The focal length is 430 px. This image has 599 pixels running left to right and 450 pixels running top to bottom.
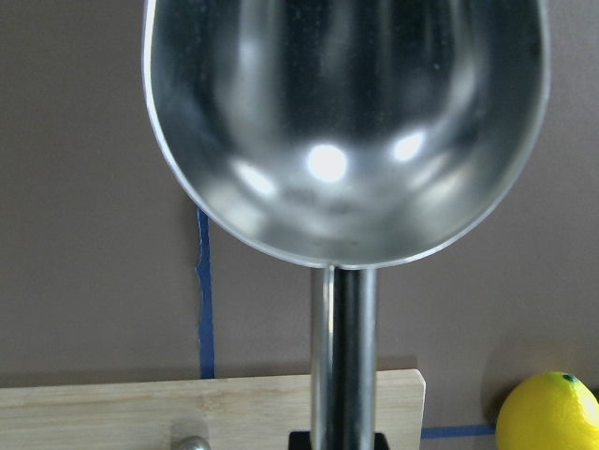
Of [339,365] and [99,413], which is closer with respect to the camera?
[339,365]

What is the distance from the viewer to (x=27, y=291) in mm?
270

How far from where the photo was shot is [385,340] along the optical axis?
0.30 m

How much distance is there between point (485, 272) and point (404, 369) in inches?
3.54

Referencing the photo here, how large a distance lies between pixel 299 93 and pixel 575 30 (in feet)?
0.68

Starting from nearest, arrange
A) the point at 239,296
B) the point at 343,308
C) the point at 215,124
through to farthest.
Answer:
the point at 343,308 < the point at 215,124 < the point at 239,296

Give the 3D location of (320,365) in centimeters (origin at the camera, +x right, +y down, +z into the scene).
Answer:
(0.5, 3.6, 11.1)

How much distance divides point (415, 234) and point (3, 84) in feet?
0.77

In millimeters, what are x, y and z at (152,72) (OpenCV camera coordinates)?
(-40, -41, 117)

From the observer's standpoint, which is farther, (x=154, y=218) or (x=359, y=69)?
(x=154, y=218)

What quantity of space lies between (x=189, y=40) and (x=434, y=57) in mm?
79

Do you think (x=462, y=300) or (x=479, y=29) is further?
(x=462, y=300)

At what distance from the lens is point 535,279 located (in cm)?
30.2

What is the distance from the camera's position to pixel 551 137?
0.27m

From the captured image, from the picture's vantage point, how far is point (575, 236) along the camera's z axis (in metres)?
0.29

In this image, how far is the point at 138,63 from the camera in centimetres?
23.8

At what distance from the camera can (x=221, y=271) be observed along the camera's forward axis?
278 millimetres

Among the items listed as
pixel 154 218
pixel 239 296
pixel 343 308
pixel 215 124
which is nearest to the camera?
pixel 343 308

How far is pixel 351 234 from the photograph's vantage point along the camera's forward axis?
0.429 ft

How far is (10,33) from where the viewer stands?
0.745ft

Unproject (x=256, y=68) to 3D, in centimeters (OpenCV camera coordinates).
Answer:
(-1.4, -5.1, 14.2)

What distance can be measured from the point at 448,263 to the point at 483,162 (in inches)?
6.65

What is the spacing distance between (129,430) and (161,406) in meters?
0.03
